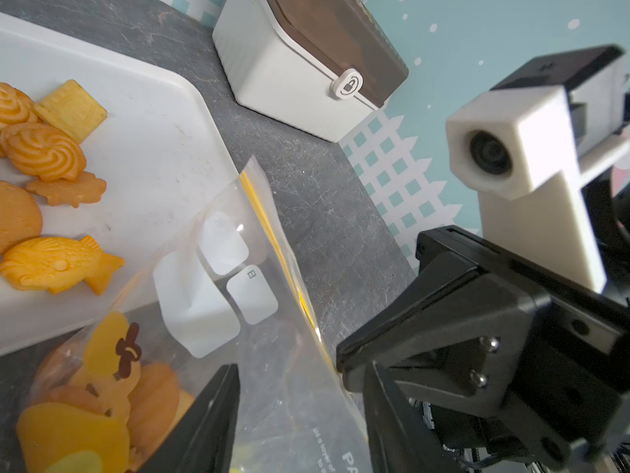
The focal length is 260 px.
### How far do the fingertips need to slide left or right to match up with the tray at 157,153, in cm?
left: 15.2 cm

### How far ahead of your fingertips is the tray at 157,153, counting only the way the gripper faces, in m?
roughly 0.227 m

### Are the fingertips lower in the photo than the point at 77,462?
no

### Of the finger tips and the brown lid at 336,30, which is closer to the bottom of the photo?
the finger tips

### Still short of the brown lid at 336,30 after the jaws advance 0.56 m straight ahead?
no

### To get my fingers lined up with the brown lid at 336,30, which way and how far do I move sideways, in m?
right: 0.056 m

